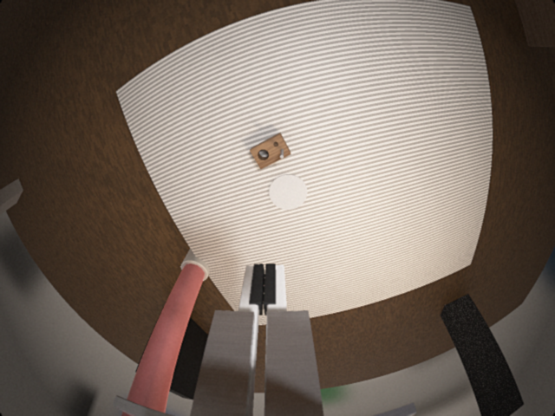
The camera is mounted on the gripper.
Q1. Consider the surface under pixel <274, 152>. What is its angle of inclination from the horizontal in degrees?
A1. Approximately 0°.

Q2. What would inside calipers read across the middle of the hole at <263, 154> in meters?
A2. Approximately 0.023 metres.

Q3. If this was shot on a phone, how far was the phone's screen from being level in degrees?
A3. Approximately 28°.

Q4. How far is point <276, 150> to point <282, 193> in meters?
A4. Approximately 0.110 metres.

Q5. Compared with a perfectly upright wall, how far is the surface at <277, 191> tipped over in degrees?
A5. Approximately 90°.

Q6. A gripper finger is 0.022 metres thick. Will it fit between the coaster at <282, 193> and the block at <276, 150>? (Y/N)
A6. Y.

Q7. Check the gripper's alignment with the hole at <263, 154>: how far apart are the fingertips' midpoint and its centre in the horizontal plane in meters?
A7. Approximately 0.031 metres.

